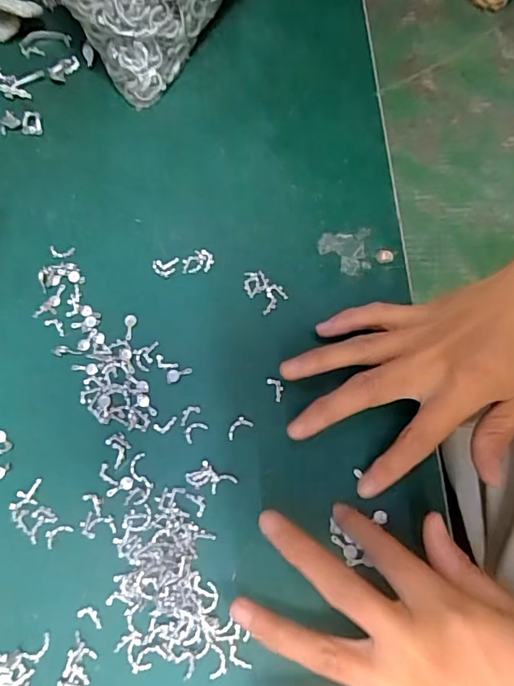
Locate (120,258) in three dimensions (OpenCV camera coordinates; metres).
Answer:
(-0.087, -0.053, 0.308)

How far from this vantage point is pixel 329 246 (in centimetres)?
31.4

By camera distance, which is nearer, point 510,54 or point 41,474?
point 41,474

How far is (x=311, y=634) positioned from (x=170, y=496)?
10.0cm

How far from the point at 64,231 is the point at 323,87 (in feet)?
0.678

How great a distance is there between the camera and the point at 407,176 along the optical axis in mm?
1227

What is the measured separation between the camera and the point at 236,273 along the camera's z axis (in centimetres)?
30.6

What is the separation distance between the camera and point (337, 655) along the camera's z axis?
198 millimetres

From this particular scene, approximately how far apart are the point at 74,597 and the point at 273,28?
15.59 inches

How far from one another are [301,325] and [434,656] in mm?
176

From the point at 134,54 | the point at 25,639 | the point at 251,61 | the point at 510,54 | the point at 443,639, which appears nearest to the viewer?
the point at 443,639

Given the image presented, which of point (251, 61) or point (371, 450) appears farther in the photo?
point (251, 61)

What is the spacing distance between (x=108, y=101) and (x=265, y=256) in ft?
0.533

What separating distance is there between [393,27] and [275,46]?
1.288 metres

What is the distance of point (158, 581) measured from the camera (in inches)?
9.76

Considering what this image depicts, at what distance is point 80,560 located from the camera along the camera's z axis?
0.823 feet

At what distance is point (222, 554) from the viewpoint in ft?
0.838

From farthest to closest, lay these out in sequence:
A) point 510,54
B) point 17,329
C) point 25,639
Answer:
point 510,54 → point 17,329 → point 25,639

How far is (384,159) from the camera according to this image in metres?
0.337

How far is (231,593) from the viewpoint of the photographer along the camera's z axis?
250mm

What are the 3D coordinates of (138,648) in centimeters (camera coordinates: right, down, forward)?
(-6.1, 15.6, 23.9)

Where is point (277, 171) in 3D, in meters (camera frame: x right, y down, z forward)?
(0.012, -0.112, 0.330)

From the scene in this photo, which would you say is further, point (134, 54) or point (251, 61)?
point (251, 61)
